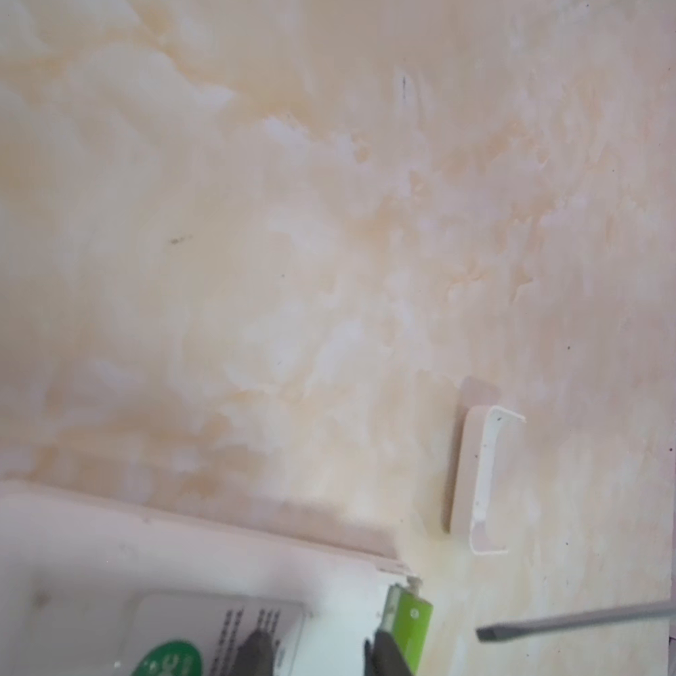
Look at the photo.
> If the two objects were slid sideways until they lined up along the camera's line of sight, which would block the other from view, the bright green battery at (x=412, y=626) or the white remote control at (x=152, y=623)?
The white remote control.
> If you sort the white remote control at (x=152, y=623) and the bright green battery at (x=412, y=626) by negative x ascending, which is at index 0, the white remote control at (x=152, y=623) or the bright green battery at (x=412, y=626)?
The bright green battery.
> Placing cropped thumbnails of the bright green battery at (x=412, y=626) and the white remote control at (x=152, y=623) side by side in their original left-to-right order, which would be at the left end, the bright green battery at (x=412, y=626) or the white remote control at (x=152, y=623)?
The white remote control.
